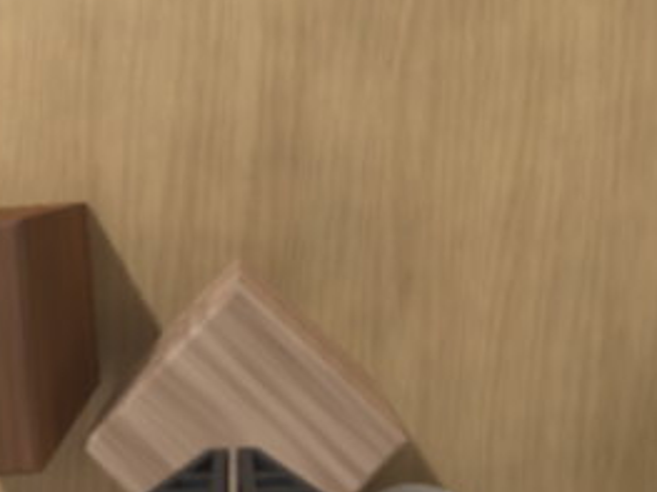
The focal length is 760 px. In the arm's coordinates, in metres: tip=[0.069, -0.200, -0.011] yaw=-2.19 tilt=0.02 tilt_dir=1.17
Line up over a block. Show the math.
Block: at (246, 400)
Where the gripper would land: (234, 432)
Gap right in the picture ≈ 0.003 m
Gap up in the picture ≈ 0.006 m
Picture right, in the arm's axes = (cos(yaw), sin(yaw)) = (cos(-2.19), sin(-2.19)) = (-0.580, -0.814)
Picture up, in the arm's axes = (-sin(yaw), cos(yaw)) = (0.814, -0.580)
Move = gap right · picture right + gap up · picture up = 0.003 · (-0.580, -0.814) + 0.006 · (0.814, -0.580) = (0.003, -0.006) m
Target = tip + move = (0.069, -0.200) + (0.003, -0.006) = (0.072, -0.206) m
Length of the move = √(0.003² + (-0.006)²) = 0.007 m
Lined up to begin with (within 0.02 m)? 0.007 < 0.02, so yes
